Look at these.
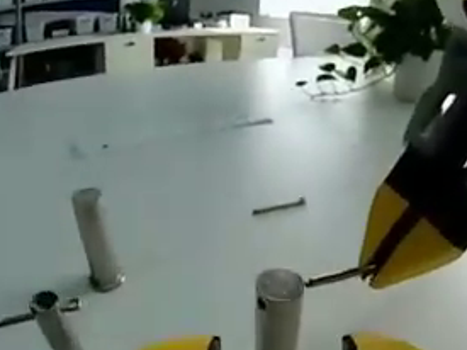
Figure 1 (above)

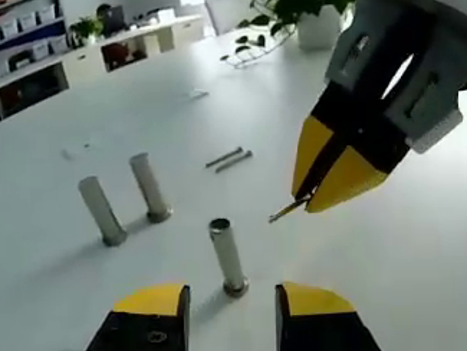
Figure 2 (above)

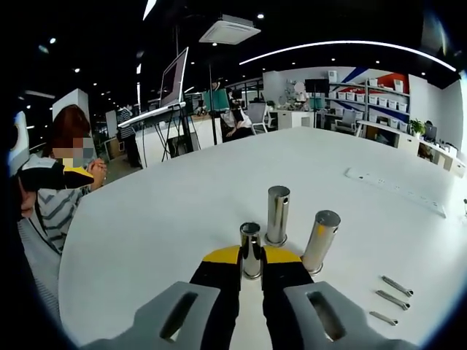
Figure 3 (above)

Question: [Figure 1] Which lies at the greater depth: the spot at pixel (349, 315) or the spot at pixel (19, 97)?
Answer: The spot at pixel (19, 97)

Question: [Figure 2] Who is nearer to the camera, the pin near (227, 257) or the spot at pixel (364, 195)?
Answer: The pin near (227, 257)

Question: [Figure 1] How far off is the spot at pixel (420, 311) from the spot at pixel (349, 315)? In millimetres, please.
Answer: ~48 mm

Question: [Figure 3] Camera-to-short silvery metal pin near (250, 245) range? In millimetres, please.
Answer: ~104 mm

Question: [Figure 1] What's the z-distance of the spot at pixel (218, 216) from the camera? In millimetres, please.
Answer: ~302 mm

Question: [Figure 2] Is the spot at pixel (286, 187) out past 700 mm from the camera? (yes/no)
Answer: No

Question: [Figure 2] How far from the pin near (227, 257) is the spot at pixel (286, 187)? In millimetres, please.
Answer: ~133 mm

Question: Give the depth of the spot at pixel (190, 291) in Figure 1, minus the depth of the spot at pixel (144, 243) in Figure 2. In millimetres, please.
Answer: -39 mm

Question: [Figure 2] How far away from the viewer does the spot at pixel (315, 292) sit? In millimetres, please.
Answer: ~101 mm

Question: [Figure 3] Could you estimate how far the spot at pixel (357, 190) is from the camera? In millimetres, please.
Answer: ~227 mm

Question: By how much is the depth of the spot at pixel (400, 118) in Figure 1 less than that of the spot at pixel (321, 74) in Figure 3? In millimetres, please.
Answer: 3270 mm

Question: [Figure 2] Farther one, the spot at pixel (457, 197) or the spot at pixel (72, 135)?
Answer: The spot at pixel (72, 135)

